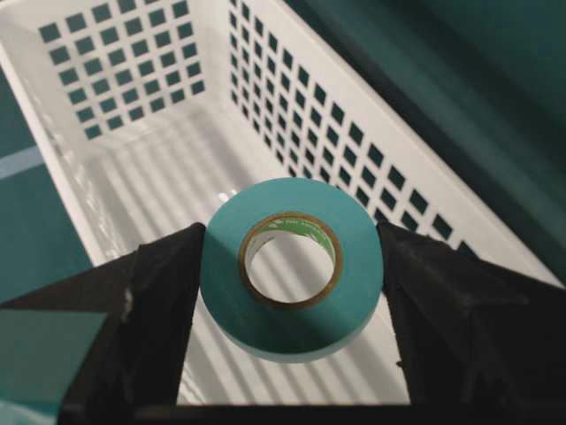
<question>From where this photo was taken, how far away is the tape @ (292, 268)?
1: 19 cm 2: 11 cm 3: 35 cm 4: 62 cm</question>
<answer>3</answer>
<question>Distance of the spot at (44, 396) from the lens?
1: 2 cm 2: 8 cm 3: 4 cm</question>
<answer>2</answer>
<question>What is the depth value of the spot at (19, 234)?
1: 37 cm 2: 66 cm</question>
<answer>1</answer>
